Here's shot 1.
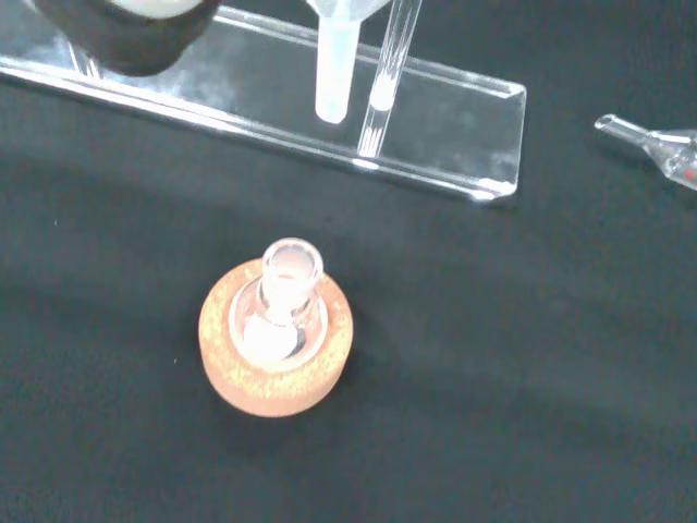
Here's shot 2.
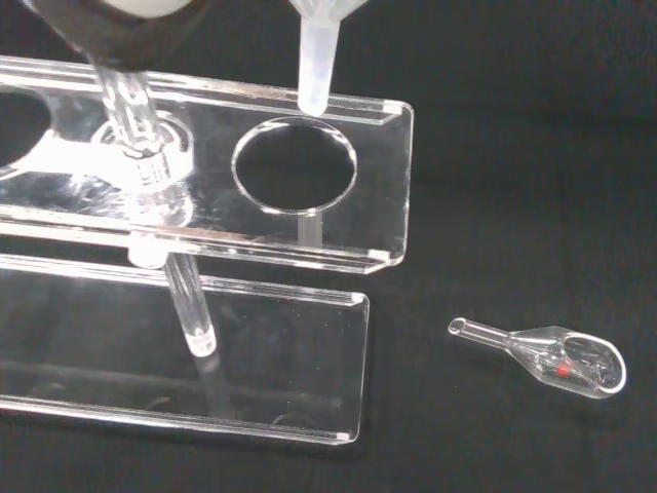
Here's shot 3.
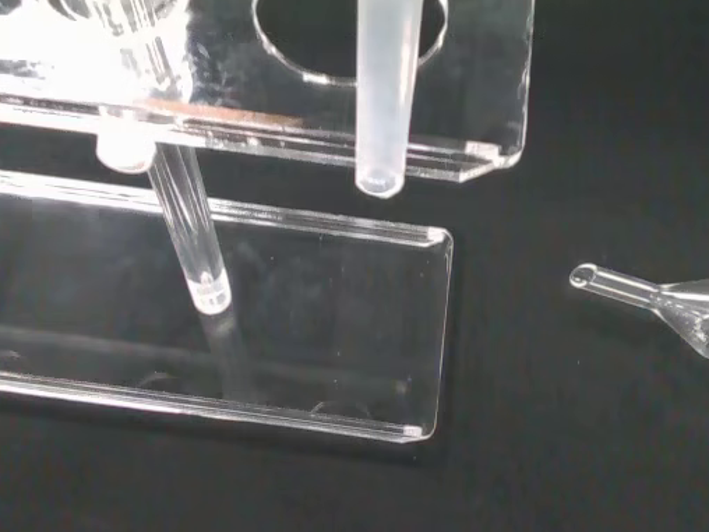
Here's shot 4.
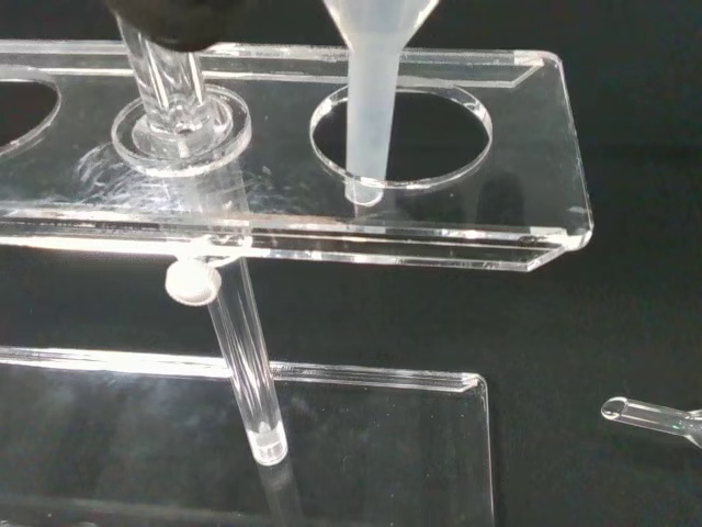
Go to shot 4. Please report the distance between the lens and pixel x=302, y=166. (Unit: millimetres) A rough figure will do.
160 mm.
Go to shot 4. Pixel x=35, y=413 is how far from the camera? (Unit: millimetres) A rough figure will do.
327 mm.
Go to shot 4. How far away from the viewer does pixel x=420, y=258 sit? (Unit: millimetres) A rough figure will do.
148 mm.
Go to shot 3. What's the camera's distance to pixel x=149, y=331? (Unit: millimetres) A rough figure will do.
358 mm.
